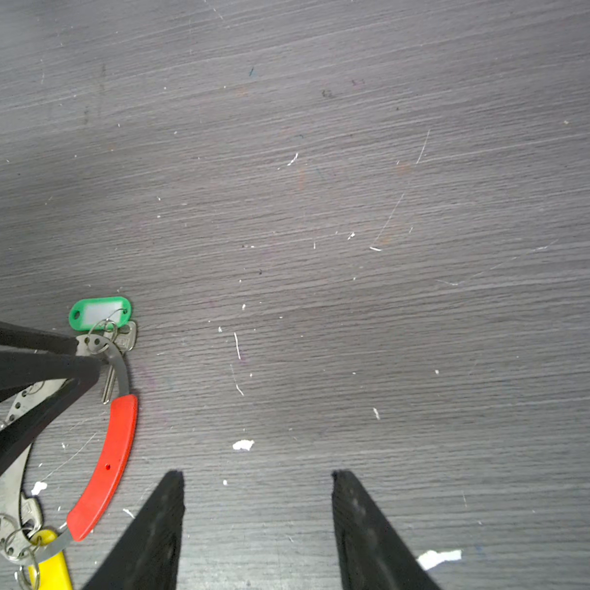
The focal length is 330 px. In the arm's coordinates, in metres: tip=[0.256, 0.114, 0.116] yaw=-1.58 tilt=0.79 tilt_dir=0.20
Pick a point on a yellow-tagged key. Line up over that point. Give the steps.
Yellow-tagged key: at (53, 570)
Where the gripper would land: (295, 444)
Offset right in the image: about -0.146 m
Offset up in the image: about -0.067 m
Image right, in the arm's axes = (cos(yaw), sin(yaw)) = (cos(-1.58), sin(-1.58)) = (-0.009, -1.000)
Image up, in the arm's axes = (-sin(yaw), cos(yaw)) = (1.000, -0.009)
Move = offset right * image right + offset up * image up = -0.146 * (-0.009, -1.000) + (-0.067) * (1.000, -0.009) = (-0.066, 0.147) m
Target = tip + move = (0.256, 0.114) + (-0.066, 0.147) = (0.190, 0.261) m
Distance to move = sqrt((-0.066)^2 + 0.147^2) = 0.161 m
Lined up to begin with (within 0.02 m)? 0.161 >= 0.02, so no
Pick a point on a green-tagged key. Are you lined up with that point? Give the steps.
Green-tagged key: at (106, 308)
Where the gripper would land: (295, 444)
Offset right in the image: about -0.132 m
Offset up in the image: about 0.084 m
Image right, in the arm's axes = (cos(yaw), sin(yaw)) = (cos(-1.58), sin(-1.58)) = (-0.009, -1.000)
Image up, in the arm's axes = (-sin(yaw), cos(yaw)) = (1.000, -0.009)
Move = offset right * image right + offset up * image up = -0.132 * (-0.009, -1.000) + 0.084 * (1.000, -0.009) = (0.085, 0.131) m
Target = tip + move = (0.256, 0.114) + (0.085, 0.131) = (0.341, 0.245) m
Distance to move = sqrt(0.085^2 + 0.131^2) = 0.156 m
Lined up (within 0.02 m)? 0.156 >= 0.02, so no
